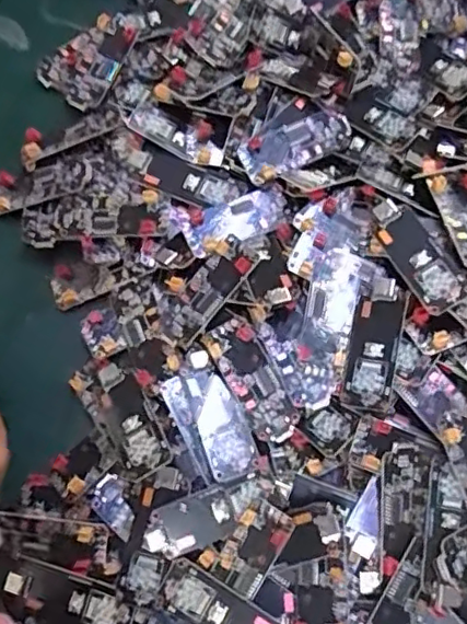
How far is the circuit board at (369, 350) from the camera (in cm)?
24.9
